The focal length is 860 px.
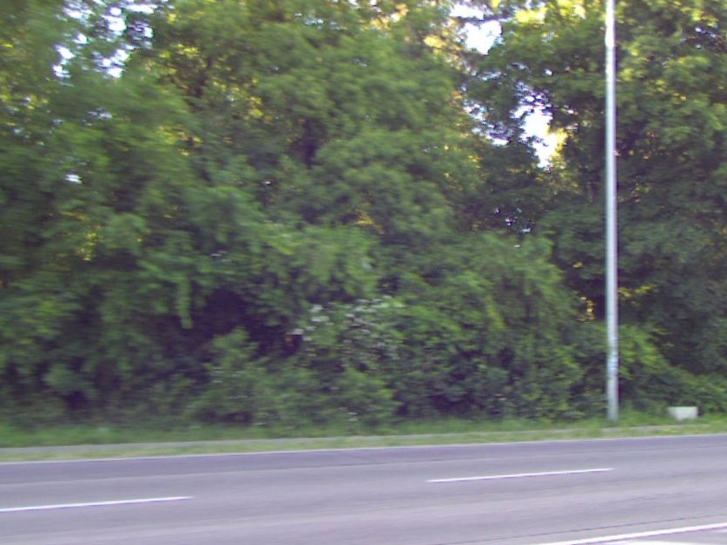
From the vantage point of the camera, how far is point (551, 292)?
21641mm

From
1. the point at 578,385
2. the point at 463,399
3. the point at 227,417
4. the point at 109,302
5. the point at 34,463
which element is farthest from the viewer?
the point at 578,385

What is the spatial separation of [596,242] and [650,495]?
55.4 ft

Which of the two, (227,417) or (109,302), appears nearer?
(109,302)

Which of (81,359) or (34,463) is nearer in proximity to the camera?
(34,463)

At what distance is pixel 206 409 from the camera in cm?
1802

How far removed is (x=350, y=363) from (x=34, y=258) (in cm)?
684

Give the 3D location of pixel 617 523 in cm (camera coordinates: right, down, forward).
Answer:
(221, 210, 735)

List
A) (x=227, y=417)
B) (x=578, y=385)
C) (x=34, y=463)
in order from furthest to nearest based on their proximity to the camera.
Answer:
(x=578, y=385) > (x=227, y=417) > (x=34, y=463)

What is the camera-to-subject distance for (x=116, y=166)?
702 inches

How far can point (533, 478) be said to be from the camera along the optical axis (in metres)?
9.79

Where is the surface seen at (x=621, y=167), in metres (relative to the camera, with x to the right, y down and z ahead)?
(7.53, -2.93, 25.60)

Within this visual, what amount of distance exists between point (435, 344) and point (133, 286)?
7240mm

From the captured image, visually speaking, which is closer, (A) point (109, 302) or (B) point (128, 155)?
(A) point (109, 302)

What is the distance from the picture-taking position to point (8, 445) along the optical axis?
12169 mm

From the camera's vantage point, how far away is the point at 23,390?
52.4 feet

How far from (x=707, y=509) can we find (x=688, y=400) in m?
16.6

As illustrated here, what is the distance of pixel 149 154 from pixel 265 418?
5626 millimetres

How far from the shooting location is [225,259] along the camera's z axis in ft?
56.7

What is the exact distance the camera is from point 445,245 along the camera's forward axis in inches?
855

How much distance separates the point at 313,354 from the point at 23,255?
655 cm

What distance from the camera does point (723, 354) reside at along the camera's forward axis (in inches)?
985

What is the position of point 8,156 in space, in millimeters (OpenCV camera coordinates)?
(-7148, -2233, 17276)
